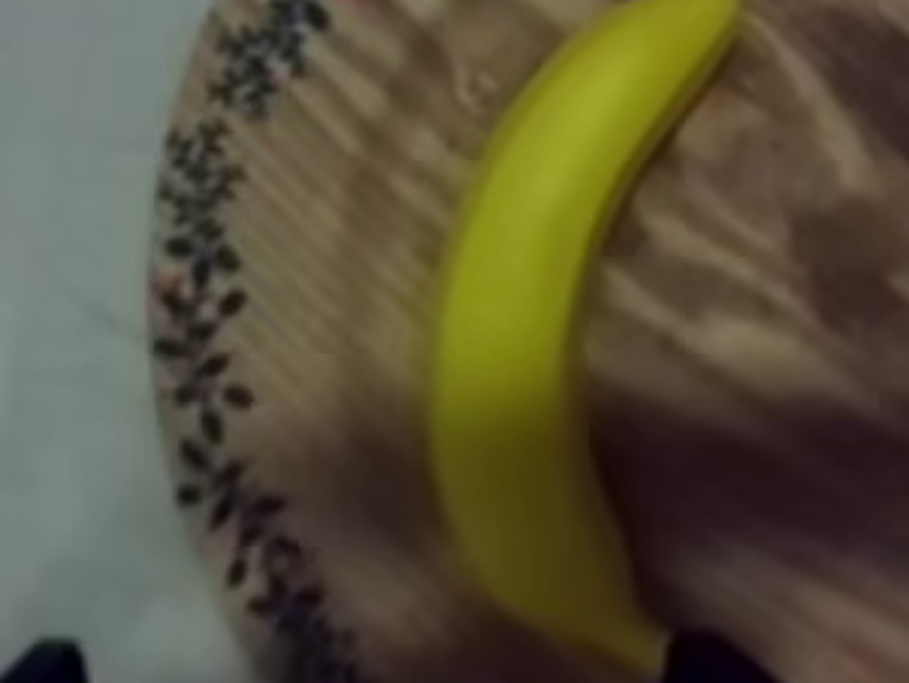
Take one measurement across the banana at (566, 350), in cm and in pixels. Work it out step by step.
Physical size: about 15.0 cm
Edge pixels: (534, 625), (606, 13)
Size in the image = sqrt((606 - 534)^2 + (625 - 13)^2) = 616 px
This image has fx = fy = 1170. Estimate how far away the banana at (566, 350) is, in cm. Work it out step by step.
Depth = focal length * physical size / size in the image = 1170 * 15.0 / 616 = 28.5 cm
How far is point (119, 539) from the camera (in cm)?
35.9
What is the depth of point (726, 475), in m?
0.276
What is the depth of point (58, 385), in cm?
36.1
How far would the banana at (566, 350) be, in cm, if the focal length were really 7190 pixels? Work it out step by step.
Depth = focal length * physical size / size in the image = 7190 * 15.0 / 616 = 175.1 cm
